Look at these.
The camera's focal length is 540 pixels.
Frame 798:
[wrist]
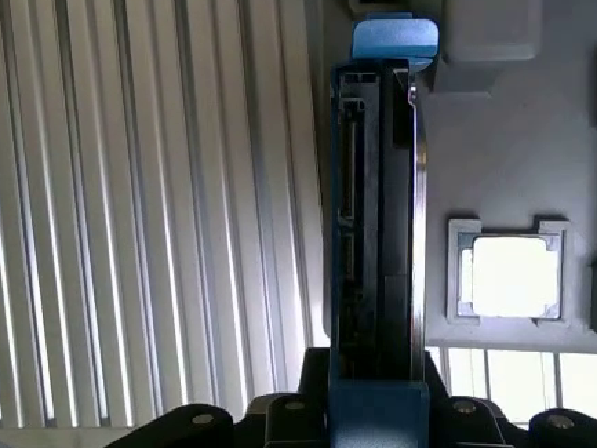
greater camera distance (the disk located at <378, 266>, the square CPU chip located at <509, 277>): the square CPU chip
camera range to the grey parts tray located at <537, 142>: 11.1 in
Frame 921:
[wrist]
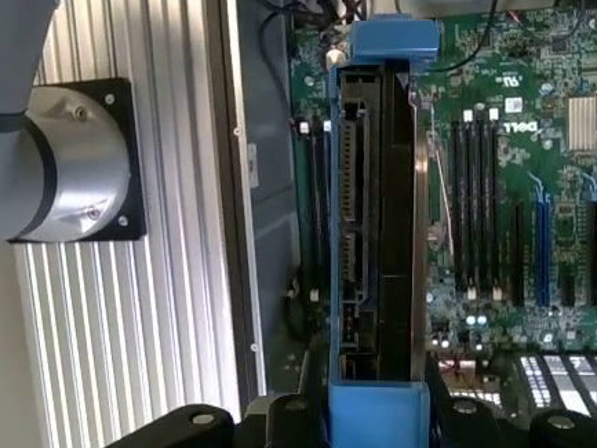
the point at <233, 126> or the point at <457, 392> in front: the point at <233, 126>
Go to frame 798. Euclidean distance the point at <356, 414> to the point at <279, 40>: 9.8 in
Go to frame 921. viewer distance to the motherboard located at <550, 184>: 17.1 in
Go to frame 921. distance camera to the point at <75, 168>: 19.0 in
